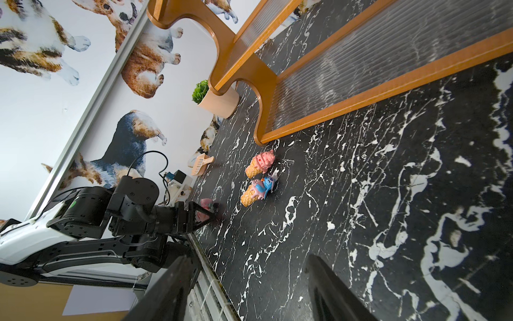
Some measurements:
jaw tip to the shelves at pixel x=388, y=86 distance (inches) ... 9.8
